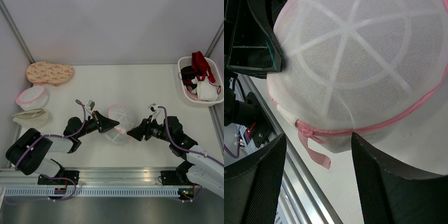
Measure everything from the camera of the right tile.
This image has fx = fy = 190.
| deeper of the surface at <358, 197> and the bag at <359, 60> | surface at <358, 197> |
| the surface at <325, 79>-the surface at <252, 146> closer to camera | surface at <325, 79> |
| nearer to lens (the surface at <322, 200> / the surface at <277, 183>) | surface at <277, 183> |
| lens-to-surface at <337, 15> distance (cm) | 14.0 |
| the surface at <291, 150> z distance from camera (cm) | 39.1 |
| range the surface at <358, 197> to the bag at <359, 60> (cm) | 21.6 |
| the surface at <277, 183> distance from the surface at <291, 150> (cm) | 28.3 |
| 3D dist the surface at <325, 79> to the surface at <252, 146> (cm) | 41.9 |
